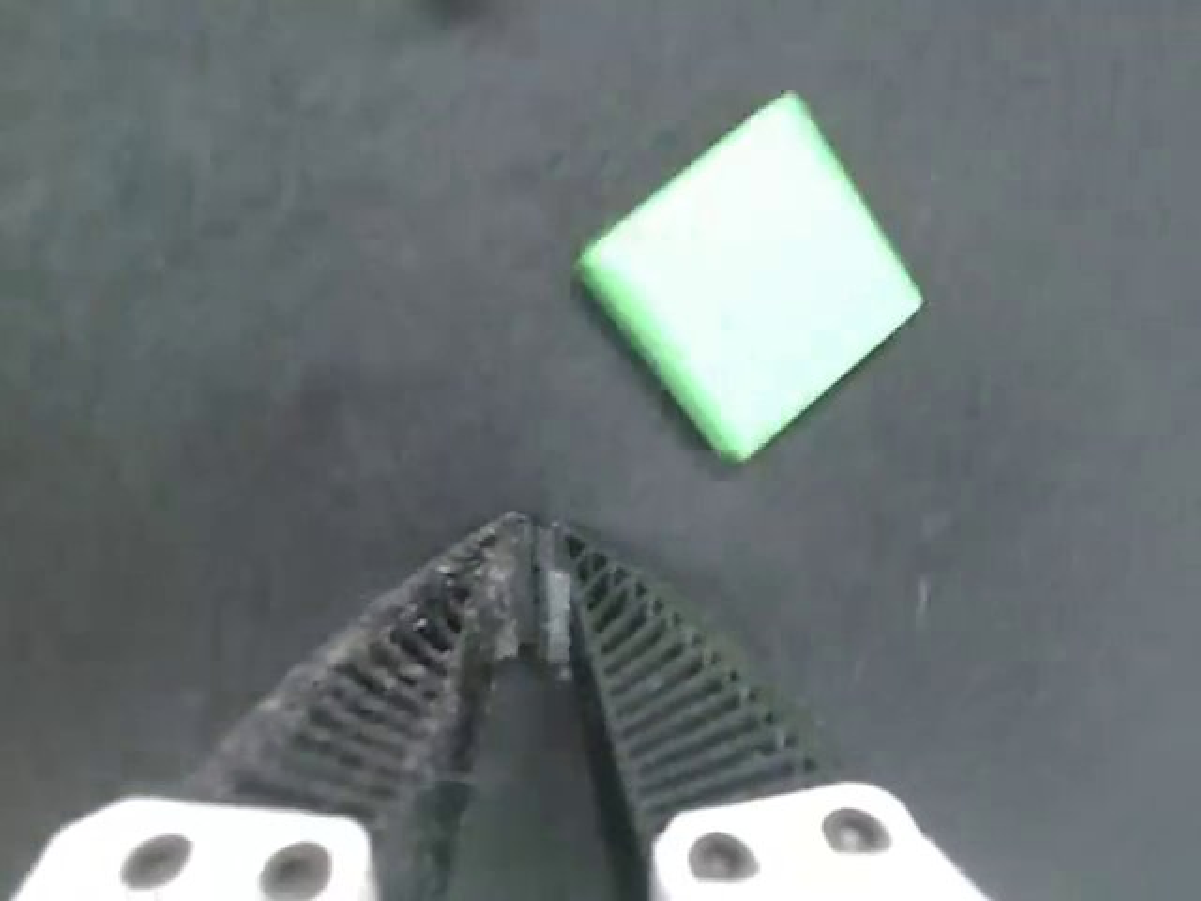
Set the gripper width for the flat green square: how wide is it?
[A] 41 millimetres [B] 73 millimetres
A

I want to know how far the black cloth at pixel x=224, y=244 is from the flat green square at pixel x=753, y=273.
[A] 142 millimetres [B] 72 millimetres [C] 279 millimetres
B

